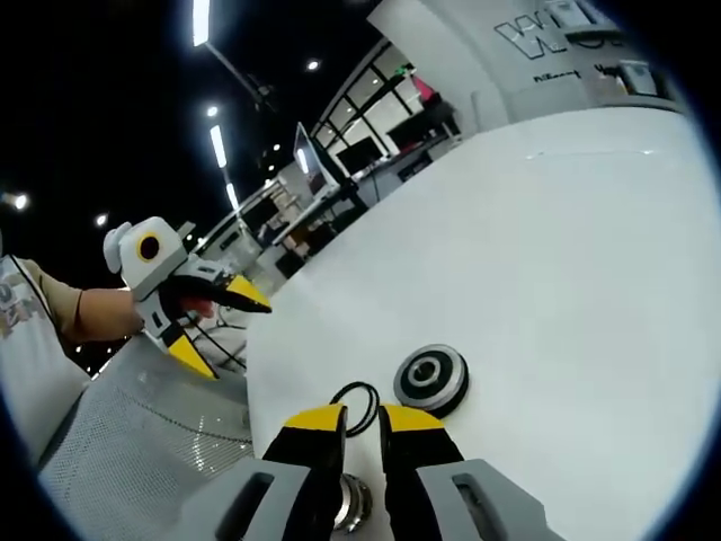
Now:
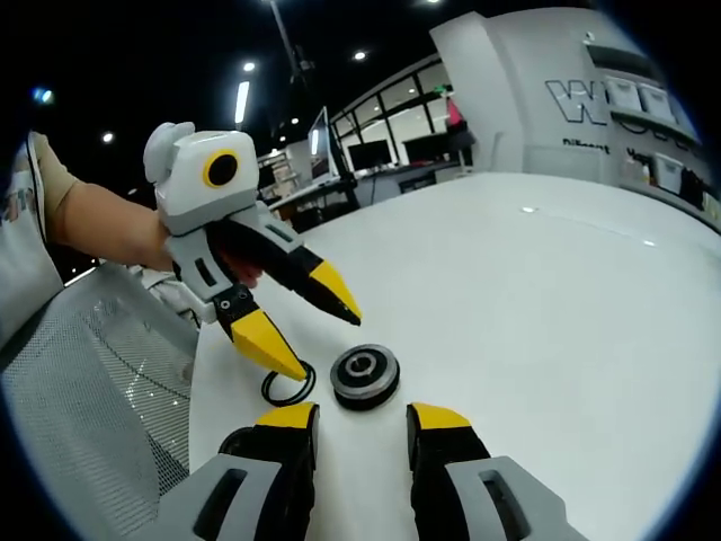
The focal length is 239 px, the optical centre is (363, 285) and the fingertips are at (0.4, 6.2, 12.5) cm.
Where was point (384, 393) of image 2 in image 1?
[456, 396]
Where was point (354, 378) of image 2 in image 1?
[421, 388]
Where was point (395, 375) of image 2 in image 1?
[464, 374]
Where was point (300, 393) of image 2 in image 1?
[366, 417]
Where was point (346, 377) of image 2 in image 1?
[412, 388]
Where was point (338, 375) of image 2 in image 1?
[403, 389]
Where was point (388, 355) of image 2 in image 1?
[450, 353]
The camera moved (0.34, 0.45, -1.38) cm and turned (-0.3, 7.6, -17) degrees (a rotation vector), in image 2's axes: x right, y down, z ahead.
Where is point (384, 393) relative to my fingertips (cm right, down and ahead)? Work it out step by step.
Match in image 1: (456, 396)
Lens distortion: too large to triangulate
Depth by eye ≈ 12.7 cm
Right of the camera ≈ 1.2 cm
Down from the camera ≈ 6.2 cm
Offset = (right, down, depth) - fingertips = (1.2, 6.2, 12.7) - (0.4, 6.2, 12.5) = (0.8, 0.0, 0.2) cm
Would the fingertips close on that exact spot? yes
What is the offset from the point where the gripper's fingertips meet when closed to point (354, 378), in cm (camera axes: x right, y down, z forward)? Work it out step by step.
Match in image 1: (421, 388)
Lens distortion: too large to triangulate
Depth by eye ≈ 13.4 cm
Right of the camera ≈ -0.5 cm
Down from the camera ≈ 5.5 cm
Offset = (right, down, depth) - fingertips = (-0.5, 5.5, 13.4) - (0.4, 6.2, 12.5) = (-0.9, -0.7, 0.9) cm
Would the fingertips close on that exact spot? maybe
